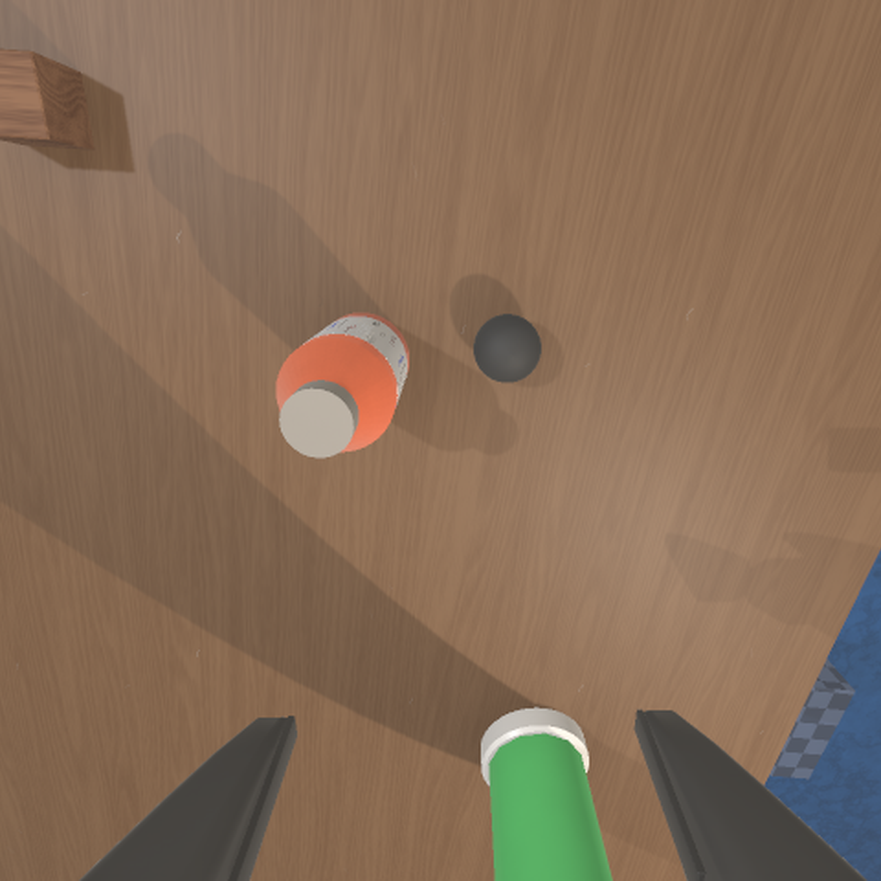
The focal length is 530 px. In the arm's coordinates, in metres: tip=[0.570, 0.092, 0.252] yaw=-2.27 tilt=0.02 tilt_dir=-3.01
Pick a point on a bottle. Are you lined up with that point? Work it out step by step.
Bottle: at (342, 386)
Where the gripper would land: (458, 381)
Gap right in the picture ~ -0.049 m
Gap up in the picture ~ 0.028 m
Picture right, in the arm's axes = (cos(yaw), sin(yaw)) = (cos(-2.27), sin(-2.27)) = (-0.644, -0.765)
Picture up, in the arm's axes = (-sin(yaw), cos(yaw)) = (0.765, -0.644)
Move = gap right * picture right + gap up * picture up = -0.049 * (-0.644, -0.765) + 0.028 * (0.765, -0.644) = (0.053, 0.019) m
New position = tip + move = (0.570, 0.092) + (0.053, 0.019) = (0.623, 0.111) m
Length of the move = sqrt(0.053**2 + 0.019**2) = 0.056 m
Lined up (within 0.02 m)? 0.056 >= 0.02, so no
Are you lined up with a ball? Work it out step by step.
Ball: at (507, 347)
Where the gripper would land: (458, 381)
Gap right in the picture ~ 0.027 m
Gap up in the picture ~ 0.030 m
Picture right, in the arm's axes = (cos(yaw), sin(yaw)) = (cos(-2.27), sin(-2.27)) = (-0.644, -0.765)
Picture up, in the arm's axes = (-sin(yaw), cos(yaw)) = (0.765, -0.644)
Move = gap right * picture right + gap up * picture up = 0.027 * (-0.644, -0.765) + 0.030 * (0.765, -0.644) = (0.006, -0.040) m
New position = tip + move = (0.570, 0.092) + (0.006, -0.040) = (0.576, 0.052) m
Length of the move = sqrt(0.006**2 + (-0.040)**2) = 0.040 m
Lined up (within 0.02 m)? 0.040 >= 0.02, so no
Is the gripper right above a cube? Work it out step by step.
Cube: at (22, 98)
Where the gripper would land: (458, 381)
Gap right in the picture ~ -0.200 m
Gap up in the picture ~ 0.148 m
Picture right, in the arm's axes = (cos(yaw), sin(yaw)) = (cos(-2.27), sin(-2.27)) = (-0.644, -0.765)
Picture up, in the arm's axes = (-sin(yaw), cos(yaw)) = (0.765, -0.644)
Move = gap right * picture right + gap up * picture up = -0.200 * (-0.644, -0.765) + 0.148 * (0.765, -0.644) = (0.242, 0.058) m
New position = tip + move = (0.570, 0.092) + (0.242, 0.058) = (0.812, 0.150) m
Length of the move = sqrt(0.242**2 + 0.058**2) = 0.249 m
Lined up (within 0.02 m)? 0.249 >= 0.02, so no
